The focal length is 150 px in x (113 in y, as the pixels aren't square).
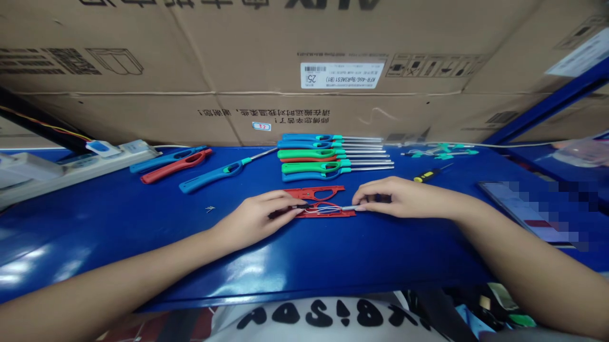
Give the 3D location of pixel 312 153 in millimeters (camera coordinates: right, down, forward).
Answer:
(6, -52, 331)

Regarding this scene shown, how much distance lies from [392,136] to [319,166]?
0.264 meters

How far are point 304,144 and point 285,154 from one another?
70mm

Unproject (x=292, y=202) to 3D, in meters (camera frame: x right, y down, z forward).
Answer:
(-0.027, 0.066, 0.242)

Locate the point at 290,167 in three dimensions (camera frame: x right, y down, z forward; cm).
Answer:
(-4.0, -1.0, 32.3)

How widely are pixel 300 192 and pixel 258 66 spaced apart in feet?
1.010

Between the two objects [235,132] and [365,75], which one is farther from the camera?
[235,132]

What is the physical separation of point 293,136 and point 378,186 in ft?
0.848

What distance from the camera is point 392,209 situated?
0.711 ft

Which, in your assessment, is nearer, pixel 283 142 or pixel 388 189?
pixel 388 189

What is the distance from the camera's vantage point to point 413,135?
1.445 feet

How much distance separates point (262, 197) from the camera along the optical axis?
0.225 m

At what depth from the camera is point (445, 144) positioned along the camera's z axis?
44.0cm

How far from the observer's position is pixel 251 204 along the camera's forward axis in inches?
8.28

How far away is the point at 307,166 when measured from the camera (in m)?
0.329

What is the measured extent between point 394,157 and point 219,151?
1.541ft

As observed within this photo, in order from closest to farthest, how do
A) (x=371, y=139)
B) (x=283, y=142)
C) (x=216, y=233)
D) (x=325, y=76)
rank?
(x=216, y=233) < (x=325, y=76) < (x=283, y=142) < (x=371, y=139)

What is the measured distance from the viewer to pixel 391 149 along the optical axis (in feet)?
1.410

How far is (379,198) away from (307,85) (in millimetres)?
309

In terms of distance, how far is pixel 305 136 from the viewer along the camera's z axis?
0.391 m

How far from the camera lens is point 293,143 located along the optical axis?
360mm

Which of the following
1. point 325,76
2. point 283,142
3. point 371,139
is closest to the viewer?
point 325,76

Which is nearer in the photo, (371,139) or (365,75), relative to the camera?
(365,75)
